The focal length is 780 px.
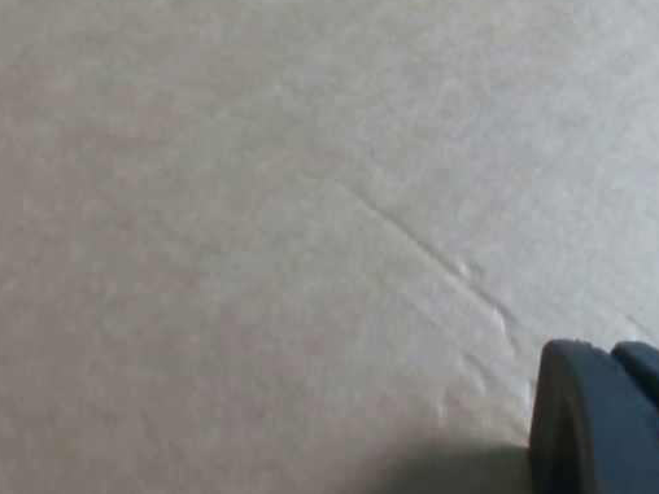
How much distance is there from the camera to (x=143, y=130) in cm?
15.4

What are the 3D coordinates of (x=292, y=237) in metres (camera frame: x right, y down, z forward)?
(-0.007, -0.002, 0.147)

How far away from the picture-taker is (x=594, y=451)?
3.35 inches

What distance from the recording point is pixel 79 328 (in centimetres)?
13.0

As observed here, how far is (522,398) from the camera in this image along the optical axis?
137 mm

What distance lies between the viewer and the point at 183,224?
14.4 centimetres

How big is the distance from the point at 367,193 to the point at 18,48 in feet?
0.254

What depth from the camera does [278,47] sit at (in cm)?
17.2

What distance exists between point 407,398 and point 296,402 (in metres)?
0.019

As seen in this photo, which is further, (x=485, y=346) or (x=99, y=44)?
(x=99, y=44)

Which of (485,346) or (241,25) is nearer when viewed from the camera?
(485,346)

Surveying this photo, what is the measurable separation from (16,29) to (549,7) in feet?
0.407

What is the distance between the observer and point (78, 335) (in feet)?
0.425

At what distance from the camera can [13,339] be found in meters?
0.128

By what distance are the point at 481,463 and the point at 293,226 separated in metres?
0.053

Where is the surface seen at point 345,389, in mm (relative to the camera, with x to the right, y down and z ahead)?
(3, 24, 133)

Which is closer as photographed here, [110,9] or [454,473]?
[454,473]

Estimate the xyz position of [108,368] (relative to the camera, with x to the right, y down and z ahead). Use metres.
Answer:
(-0.036, 0.020, 0.127)

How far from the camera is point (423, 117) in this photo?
16.9cm

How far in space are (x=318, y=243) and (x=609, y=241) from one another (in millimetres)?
59

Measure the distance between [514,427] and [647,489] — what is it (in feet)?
0.184
